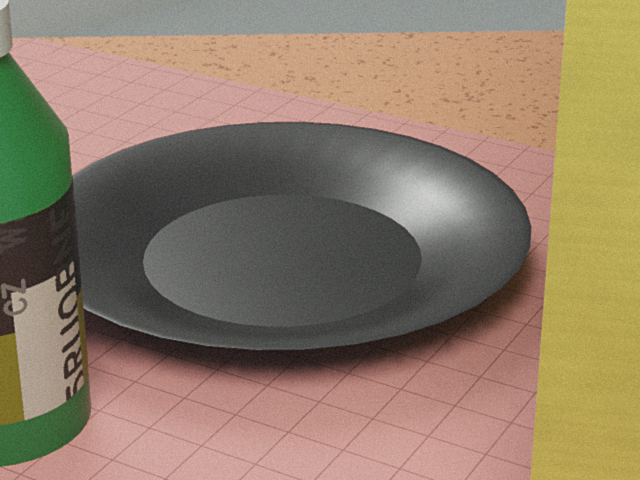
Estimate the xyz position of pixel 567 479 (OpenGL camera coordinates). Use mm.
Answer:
(65, -63, -407)

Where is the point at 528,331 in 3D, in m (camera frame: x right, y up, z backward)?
(0.072, -0.031, -0.533)

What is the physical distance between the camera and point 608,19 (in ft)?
1.14

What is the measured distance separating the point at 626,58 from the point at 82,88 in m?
0.42

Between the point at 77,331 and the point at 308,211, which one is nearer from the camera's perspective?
the point at 77,331

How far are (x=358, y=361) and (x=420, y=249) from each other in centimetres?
7.6

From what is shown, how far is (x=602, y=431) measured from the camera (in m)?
0.40

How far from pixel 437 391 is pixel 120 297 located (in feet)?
0.37

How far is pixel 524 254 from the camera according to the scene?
1.781 ft

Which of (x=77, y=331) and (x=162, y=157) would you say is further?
(x=162, y=157)

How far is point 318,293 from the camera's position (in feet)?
1.80

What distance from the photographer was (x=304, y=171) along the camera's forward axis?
0.63m

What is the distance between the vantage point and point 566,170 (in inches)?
14.44

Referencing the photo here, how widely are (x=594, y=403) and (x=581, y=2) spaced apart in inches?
4.19

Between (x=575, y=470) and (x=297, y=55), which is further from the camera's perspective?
(x=297, y=55)

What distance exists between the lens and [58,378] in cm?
46.2

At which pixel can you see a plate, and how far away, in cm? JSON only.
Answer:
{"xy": [292, 235], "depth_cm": 58.8}

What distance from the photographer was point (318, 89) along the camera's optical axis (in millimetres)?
730
